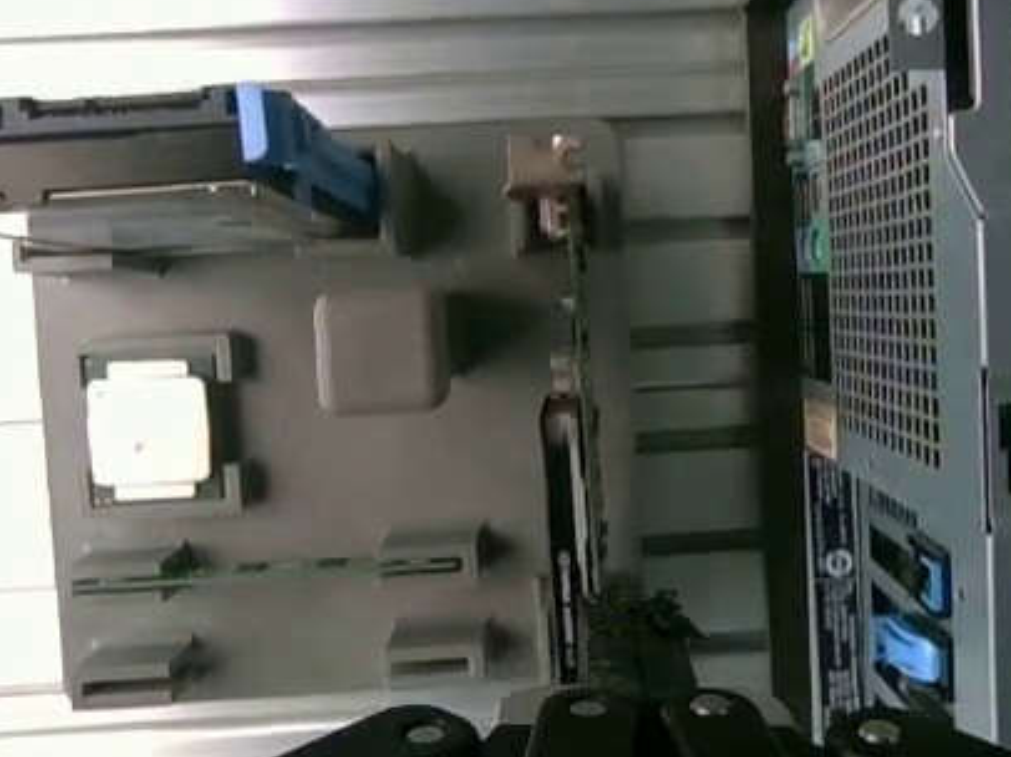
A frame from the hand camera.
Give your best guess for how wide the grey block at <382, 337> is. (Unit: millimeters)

30 mm

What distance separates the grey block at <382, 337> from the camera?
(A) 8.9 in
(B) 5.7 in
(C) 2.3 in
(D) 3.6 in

A

